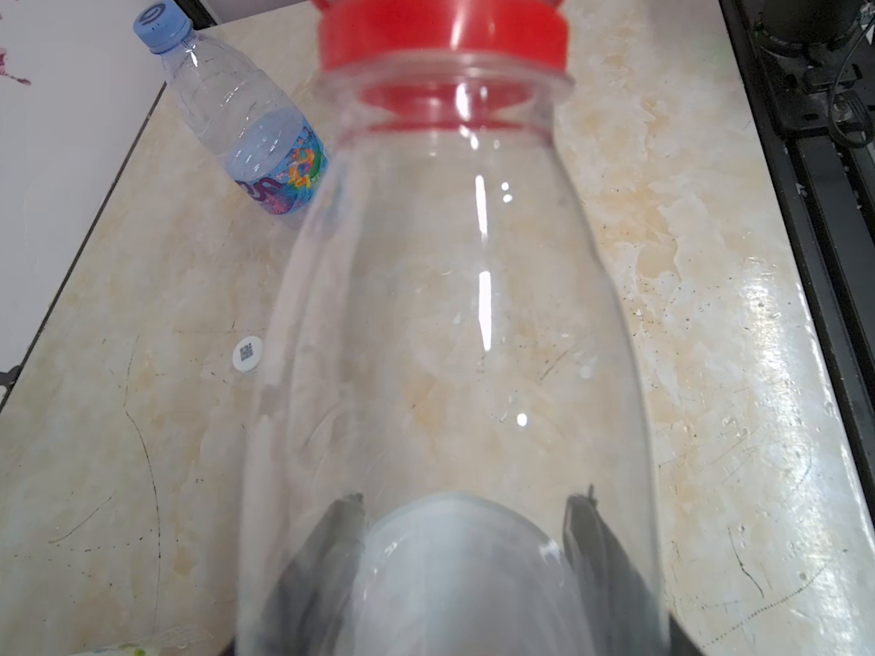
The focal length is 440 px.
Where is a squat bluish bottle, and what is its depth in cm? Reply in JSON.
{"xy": [255, 126], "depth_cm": 34.1}
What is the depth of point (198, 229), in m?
0.478
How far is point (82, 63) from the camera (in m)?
0.578
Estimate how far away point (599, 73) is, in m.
0.416
